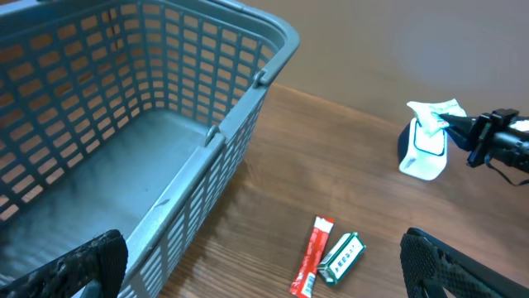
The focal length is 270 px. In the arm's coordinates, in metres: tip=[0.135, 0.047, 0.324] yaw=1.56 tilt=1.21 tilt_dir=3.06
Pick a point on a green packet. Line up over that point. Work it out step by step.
Green packet: pixel (335, 266)
Spot straight below the gripper: below the picture
Gap right in the picture ≈ 0.175 m
Gap up in the picture ≈ 0.113 m
Picture right, in the arm's axes = (cos(yaw), sin(yaw)) = (cos(1.56), sin(1.56)) = (0.011, 1.000)
Picture up, in the arm's axes = (-sin(yaw), cos(yaw)) = (-1.000, 0.011)
Move = gap right × picture right + gap up × picture up = 0.175 × (0.011, 1.000) + 0.113 × (-1.000, 0.011) = (-0.111, 0.176) m
Goal = tip + move = (0.135, 0.047) + (-0.111, 0.176) = (0.024, 0.223) m
Distance to move = √((-0.111)² + 0.176²) = 0.208 m
Already lined up (within 0.02 m)? 0.208 ≥ 0.02, so no
